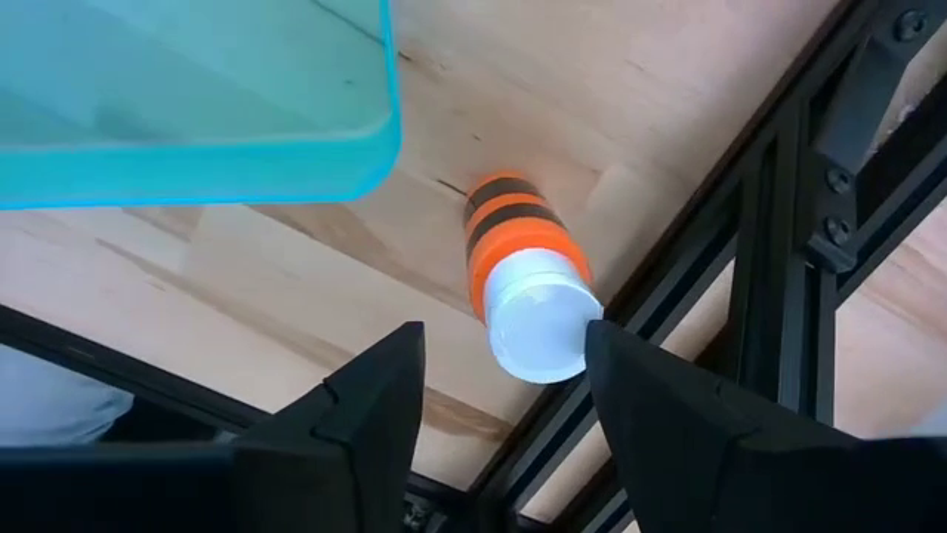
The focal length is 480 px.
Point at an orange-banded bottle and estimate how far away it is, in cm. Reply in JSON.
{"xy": [534, 302], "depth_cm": 10.7}
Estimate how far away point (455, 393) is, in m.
0.235
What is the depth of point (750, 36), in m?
0.173
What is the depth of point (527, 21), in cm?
17.0
